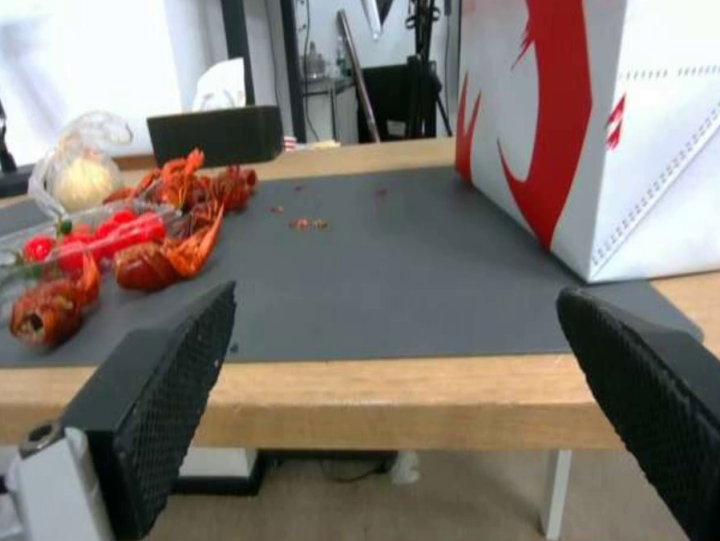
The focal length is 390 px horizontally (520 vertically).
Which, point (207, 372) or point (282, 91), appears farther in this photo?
point (282, 91)

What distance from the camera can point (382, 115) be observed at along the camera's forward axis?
9.164ft

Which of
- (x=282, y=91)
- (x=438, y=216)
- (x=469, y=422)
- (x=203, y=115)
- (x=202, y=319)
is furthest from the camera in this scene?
(x=282, y=91)

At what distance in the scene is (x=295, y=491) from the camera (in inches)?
45.76

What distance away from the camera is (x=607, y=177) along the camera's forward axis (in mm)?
237

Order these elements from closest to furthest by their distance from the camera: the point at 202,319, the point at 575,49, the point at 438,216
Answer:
1. the point at 202,319
2. the point at 575,49
3. the point at 438,216

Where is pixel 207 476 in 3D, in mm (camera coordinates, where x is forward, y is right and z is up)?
(1188, -469, -474)

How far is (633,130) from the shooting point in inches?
9.05

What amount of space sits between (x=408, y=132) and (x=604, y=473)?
68.05 inches

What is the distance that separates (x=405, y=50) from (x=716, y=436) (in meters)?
2.896

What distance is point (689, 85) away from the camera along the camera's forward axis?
225mm

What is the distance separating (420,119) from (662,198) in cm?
215.2

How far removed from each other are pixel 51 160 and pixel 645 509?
55.78 inches

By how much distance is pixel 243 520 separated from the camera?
109.8 centimetres

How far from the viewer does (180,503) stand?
3.810 ft

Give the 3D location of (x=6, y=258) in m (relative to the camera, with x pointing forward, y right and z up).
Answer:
(0.384, -0.350, 0.009)

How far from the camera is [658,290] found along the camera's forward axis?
0.247m

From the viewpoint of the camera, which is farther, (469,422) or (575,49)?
(575,49)

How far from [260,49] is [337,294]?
39.18 inches

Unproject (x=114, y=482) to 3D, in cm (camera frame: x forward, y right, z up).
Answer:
(7.0, -4.4, -2.9)

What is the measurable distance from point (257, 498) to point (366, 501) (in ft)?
1.076

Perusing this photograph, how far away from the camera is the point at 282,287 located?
12.02 inches
